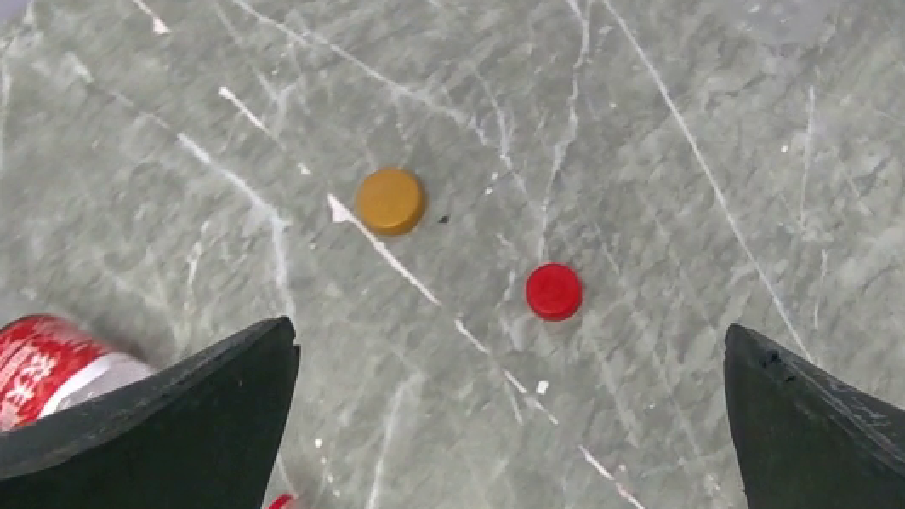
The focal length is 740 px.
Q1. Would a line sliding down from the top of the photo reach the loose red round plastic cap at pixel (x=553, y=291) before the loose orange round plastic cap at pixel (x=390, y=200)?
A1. no

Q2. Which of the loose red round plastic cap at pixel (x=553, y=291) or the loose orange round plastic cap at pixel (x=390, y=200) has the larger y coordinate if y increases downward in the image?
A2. the loose red round plastic cap

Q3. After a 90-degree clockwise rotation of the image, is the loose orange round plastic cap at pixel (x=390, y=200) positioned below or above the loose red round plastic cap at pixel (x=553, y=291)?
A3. above

